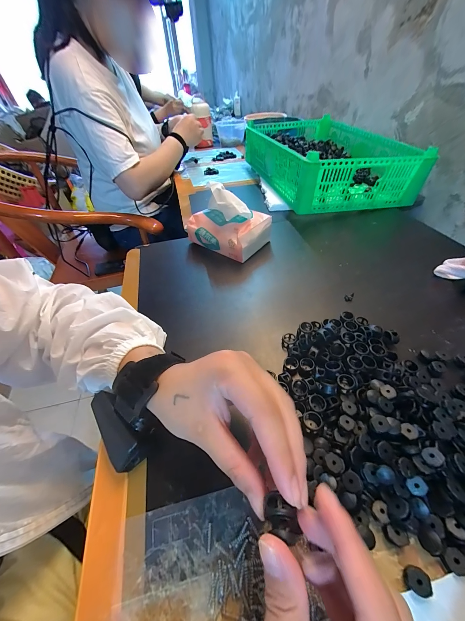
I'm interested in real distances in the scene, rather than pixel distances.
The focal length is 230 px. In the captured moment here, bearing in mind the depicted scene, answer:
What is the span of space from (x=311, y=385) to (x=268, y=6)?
173.0cm

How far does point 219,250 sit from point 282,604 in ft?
1.346

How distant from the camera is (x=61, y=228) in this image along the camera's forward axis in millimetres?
1009

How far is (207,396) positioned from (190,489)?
0.329 ft

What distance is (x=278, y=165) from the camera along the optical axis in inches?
22.52

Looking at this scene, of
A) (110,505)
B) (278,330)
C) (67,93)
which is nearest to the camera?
(110,505)

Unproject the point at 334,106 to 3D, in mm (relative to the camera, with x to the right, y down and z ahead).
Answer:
(348, -696, 798)

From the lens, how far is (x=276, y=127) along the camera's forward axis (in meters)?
0.764

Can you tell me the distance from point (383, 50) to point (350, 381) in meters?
0.872

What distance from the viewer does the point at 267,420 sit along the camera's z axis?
0.132 meters

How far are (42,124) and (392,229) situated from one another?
269.9 cm

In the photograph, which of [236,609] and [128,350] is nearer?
[236,609]

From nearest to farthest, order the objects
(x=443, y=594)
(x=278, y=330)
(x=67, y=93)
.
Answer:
(x=443, y=594)
(x=278, y=330)
(x=67, y=93)

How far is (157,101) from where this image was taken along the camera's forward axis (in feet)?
4.603

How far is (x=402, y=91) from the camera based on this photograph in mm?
570

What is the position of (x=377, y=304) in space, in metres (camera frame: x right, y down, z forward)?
(0.207, -0.009, 0.332)

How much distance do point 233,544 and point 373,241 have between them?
49.3 cm

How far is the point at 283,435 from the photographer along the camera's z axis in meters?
0.131

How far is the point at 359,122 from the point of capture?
722mm

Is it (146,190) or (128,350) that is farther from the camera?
(146,190)

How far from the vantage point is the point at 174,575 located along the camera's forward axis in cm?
16.2

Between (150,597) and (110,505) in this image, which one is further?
(110,505)

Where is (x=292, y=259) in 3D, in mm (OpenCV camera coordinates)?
(105, -88, 408)
